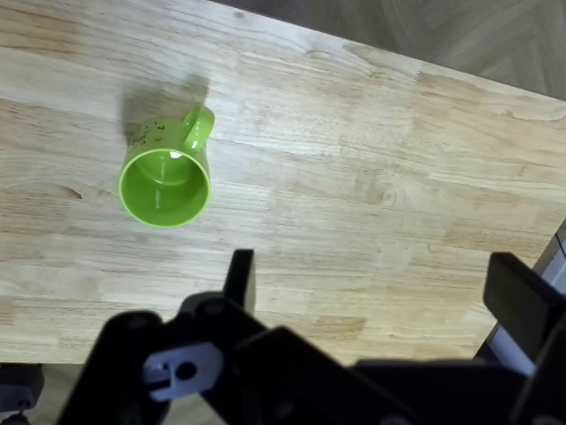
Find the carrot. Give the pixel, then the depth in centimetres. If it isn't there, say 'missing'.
missing
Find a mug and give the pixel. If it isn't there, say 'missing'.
(165, 189)
